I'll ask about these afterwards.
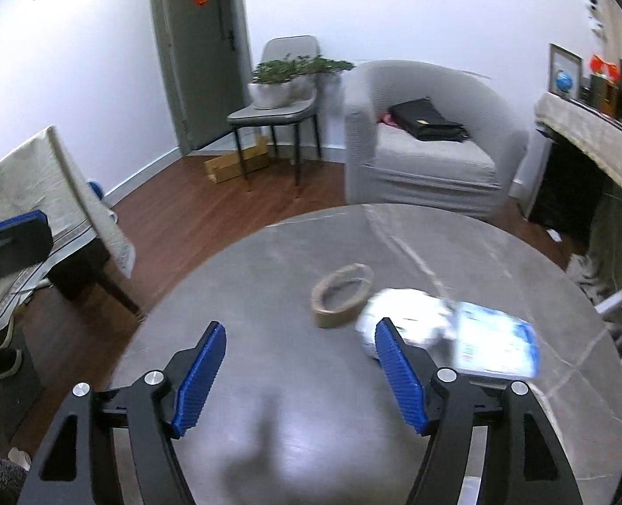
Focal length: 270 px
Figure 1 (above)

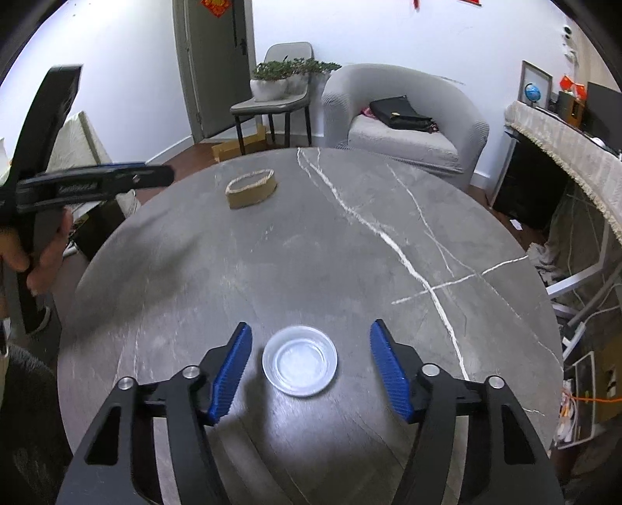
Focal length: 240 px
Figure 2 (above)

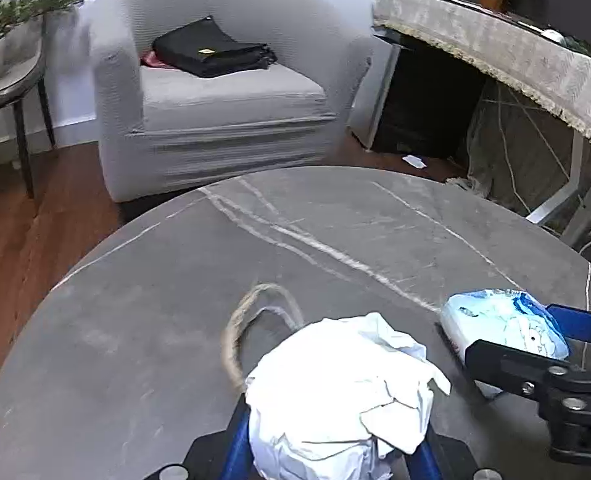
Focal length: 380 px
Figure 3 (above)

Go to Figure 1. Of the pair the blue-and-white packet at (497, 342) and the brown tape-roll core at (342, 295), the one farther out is the brown tape-roll core.
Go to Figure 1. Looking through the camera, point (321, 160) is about 1677 millimeters away.
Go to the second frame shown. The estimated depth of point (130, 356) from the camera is 125 millimeters.
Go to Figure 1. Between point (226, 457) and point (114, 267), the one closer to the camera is point (226, 457).
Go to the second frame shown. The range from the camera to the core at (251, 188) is 225 millimeters.
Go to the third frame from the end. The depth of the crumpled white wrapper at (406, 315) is 156 millimeters.
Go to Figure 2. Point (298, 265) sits 178 millimeters from the camera.
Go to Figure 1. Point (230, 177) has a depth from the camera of 1596 millimeters.
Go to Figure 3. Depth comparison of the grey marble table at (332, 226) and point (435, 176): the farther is point (435, 176).
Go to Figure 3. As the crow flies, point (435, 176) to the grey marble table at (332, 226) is 1363 millimeters.
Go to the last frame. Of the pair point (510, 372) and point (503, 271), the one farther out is point (503, 271).
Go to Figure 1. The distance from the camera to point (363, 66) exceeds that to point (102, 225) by 510 millimeters.
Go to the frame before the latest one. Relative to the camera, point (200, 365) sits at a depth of 79 millimeters.
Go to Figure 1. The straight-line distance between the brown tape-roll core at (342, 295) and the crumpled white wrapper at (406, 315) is 75 millimeters.
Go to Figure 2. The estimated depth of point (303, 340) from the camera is 131 millimeters.
